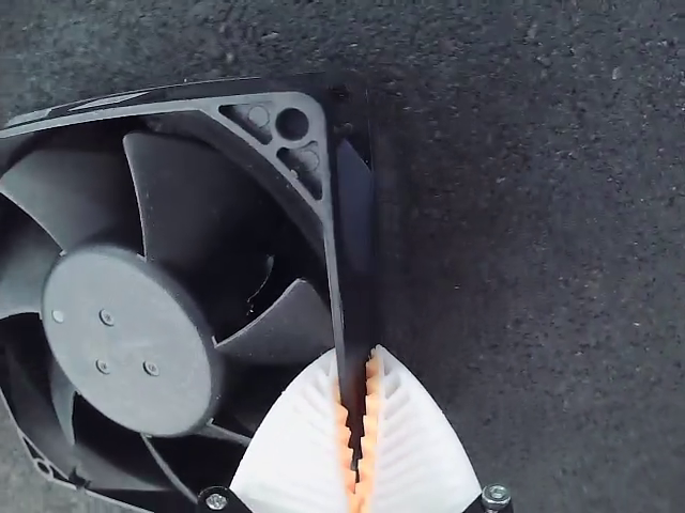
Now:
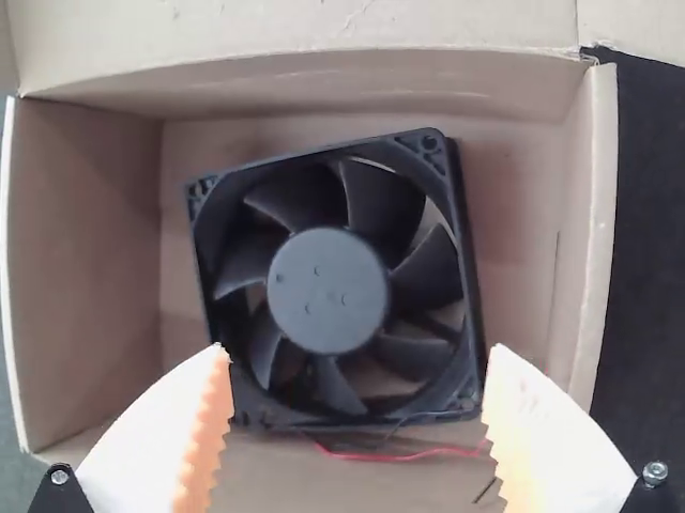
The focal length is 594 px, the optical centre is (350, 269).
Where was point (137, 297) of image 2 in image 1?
out of view
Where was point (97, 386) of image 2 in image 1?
out of view
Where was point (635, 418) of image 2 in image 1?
out of view
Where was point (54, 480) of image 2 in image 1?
on the gripper
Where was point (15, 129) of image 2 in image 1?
out of view
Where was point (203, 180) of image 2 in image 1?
out of view
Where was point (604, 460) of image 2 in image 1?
on the gripper
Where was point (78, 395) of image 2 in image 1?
out of view
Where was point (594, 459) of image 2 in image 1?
on the gripper
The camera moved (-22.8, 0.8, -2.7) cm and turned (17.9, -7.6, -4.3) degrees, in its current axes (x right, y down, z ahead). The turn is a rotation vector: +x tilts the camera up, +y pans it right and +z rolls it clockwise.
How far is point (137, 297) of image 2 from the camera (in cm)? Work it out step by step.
In image 1: out of view, so can't triangulate
Estimated depth ≈ 23.0 cm
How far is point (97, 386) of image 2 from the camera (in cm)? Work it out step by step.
In image 1: out of view, so can't triangulate
Estimated depth ≈ 20.6 cm
